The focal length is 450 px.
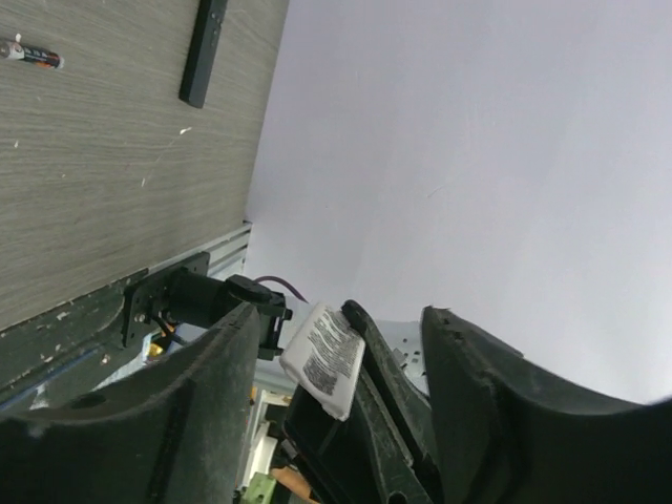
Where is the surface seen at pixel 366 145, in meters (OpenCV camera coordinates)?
(0.055, -0.187, 0.795)

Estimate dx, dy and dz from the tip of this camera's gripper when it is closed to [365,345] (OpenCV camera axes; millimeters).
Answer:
(8, 16, 20)

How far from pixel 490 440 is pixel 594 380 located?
2.996 feet

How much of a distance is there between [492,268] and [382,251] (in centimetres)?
20.3

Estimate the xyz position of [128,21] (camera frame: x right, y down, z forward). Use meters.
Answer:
(-0.162, -0.180, 0.359)

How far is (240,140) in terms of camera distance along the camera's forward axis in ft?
2.242

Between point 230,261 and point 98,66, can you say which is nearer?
point 98,66

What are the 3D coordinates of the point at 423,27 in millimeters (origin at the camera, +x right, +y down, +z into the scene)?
(146, -373, 746)

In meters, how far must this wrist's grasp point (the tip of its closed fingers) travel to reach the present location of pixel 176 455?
0.082

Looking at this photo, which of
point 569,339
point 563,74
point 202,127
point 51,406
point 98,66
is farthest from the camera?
point 569,339

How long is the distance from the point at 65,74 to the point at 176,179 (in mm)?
207

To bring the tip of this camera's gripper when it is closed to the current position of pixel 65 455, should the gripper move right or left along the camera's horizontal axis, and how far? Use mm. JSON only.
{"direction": "left", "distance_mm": 32}

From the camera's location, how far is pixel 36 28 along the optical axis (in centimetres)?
27.9

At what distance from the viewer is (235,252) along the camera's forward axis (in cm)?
80.3

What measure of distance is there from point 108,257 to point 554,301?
2.395 ft

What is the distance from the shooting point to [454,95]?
0.763 m

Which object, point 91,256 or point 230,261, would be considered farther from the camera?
point 230,261

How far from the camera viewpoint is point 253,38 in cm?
62.2

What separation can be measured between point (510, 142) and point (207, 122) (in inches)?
19.88

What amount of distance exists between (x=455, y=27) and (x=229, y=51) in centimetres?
39.6

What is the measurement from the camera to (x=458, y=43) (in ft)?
2.445

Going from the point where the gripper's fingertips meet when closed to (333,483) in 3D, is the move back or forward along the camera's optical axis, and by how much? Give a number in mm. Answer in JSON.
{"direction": "forward", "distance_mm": 55}

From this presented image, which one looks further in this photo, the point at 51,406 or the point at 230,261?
the point at 230,261

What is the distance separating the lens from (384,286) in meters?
0.846

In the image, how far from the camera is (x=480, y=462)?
8.4 cm

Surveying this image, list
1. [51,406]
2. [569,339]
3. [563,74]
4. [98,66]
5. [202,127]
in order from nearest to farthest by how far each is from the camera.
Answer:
1. [98,66]
2. [51,406]
3. [202,127]
4. [563,74]
5. [569,339]

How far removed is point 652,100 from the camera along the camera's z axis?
0.727m
